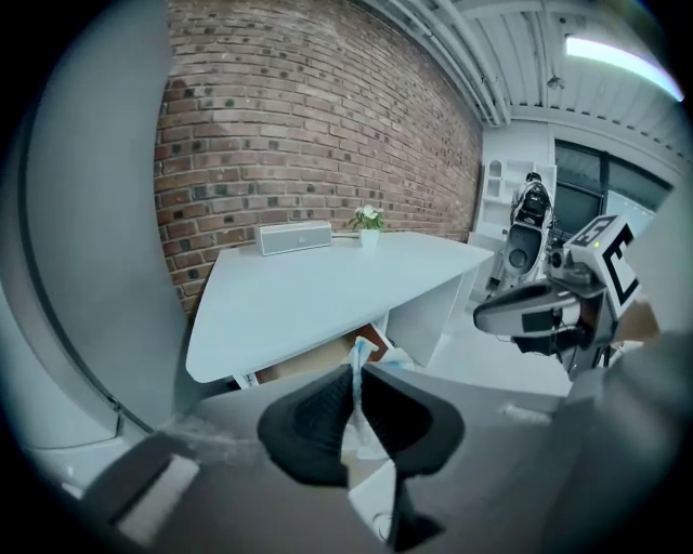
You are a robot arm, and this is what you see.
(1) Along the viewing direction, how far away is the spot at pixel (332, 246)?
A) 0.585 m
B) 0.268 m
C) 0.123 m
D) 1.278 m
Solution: A
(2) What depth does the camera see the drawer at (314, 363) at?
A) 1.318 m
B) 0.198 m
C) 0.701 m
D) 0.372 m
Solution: D
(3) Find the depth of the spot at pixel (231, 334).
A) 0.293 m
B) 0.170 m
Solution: B
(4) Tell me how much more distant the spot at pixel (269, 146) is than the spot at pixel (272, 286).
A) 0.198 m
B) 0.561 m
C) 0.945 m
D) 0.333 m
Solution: A
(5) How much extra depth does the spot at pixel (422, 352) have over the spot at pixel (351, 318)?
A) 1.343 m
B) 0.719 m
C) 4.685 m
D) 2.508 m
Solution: B
